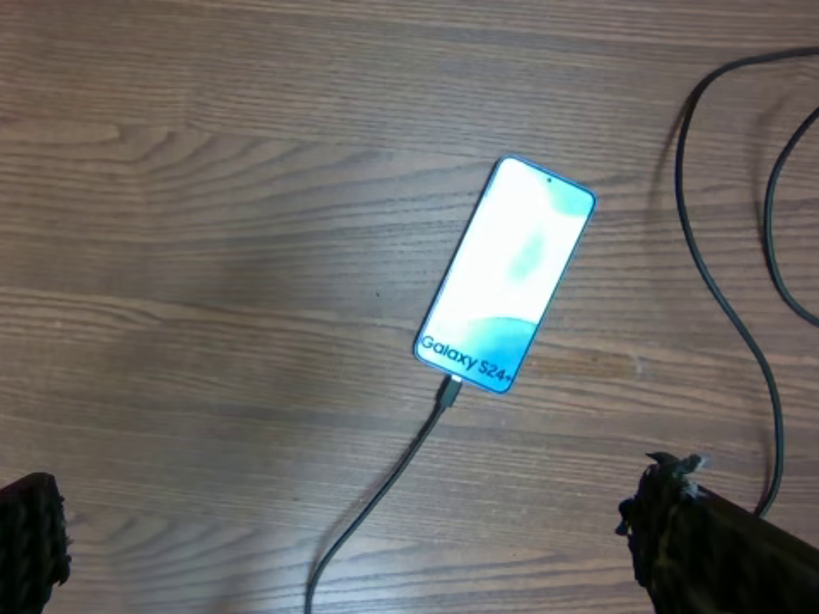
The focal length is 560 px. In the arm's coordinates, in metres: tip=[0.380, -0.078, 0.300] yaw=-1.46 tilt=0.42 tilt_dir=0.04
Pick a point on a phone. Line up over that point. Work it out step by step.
Phone: pixel (529, 220)
Going straight down, the gripper lands at: (318, 340)
Error right in the image ≈ 0.149 m
Error up in the image ≈ 0.087 m
Image right, in the arm's axes = (cos(yaw), sin(yaw)) = (cos(-1.46), sin(-1.46)) = (0.111, -0.994)
Image up, in the arm's axes = (-sin(yaw), cos(yaw)) = (0.994, 0.111)
Move = error right × image right + error up × image up = 0.149 × (0.111, -0.994) + 0.087 × (0.994, 0.111) = (0.103, -0.138) m
Target = tip + move = (0.380, -0.078) + (0.103, -0.138) = (0.483, -0.216) m
Length of the move = √(0.103² + (-0.138)²) = 0.172 m
Lined up already (within 0.02 m)? 0.172 ≥ 0.02, so no
